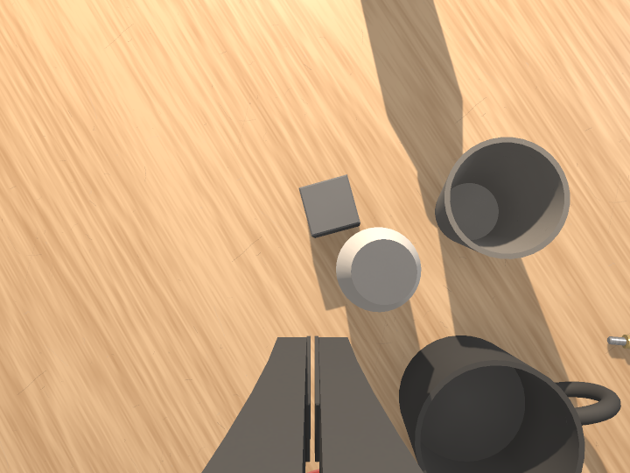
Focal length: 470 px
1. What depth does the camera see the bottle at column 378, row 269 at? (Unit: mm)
214
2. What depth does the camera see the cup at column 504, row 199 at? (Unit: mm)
325
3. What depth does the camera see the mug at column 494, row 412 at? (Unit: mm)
331
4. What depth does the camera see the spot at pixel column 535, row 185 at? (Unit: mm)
282
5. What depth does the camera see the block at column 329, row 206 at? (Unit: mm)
315
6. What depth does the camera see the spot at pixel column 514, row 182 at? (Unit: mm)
302
